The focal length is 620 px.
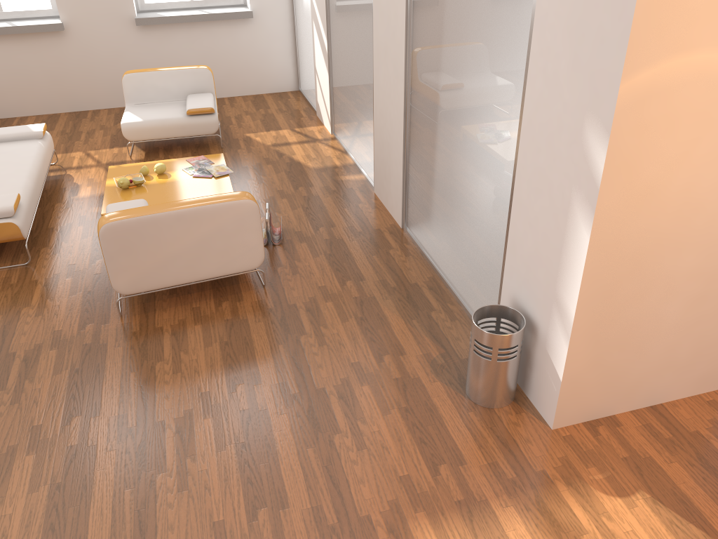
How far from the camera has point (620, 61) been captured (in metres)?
2.07

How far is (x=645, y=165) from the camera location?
2.29m

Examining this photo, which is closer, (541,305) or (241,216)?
(541,305)

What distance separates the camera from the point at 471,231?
351 centimetres

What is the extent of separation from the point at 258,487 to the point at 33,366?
1577mm

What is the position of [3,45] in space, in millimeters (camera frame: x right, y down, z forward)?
(-3945, -2476, 6894)

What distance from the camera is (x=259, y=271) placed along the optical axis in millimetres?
4197

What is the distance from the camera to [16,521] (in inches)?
100

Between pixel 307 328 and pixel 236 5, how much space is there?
5533mm

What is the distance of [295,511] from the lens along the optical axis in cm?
256

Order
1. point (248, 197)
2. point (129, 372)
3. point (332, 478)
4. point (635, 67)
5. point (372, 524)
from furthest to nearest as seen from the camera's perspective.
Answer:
point (248, 197) > point (129, 372) > point (332, 478) > point (372, 524) > point (635, 67)

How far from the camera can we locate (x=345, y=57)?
5571 mm

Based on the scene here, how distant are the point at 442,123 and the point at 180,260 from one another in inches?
68.8

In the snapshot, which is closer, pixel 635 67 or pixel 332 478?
pixel 635 67

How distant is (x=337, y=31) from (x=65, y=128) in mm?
3336

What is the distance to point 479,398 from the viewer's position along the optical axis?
3051 millimetres

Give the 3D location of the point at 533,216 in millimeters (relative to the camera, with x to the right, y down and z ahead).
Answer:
(781, -236, 2777)

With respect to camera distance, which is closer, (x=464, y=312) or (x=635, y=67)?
(x=635, y=67)

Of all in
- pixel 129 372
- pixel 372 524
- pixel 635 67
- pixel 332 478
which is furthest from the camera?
pixel 129 372

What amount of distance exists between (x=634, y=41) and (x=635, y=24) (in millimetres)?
52

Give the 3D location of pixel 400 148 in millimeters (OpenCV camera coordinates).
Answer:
(297, -860, 4419)

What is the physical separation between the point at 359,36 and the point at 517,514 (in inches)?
153

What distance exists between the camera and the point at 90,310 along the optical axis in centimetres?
384
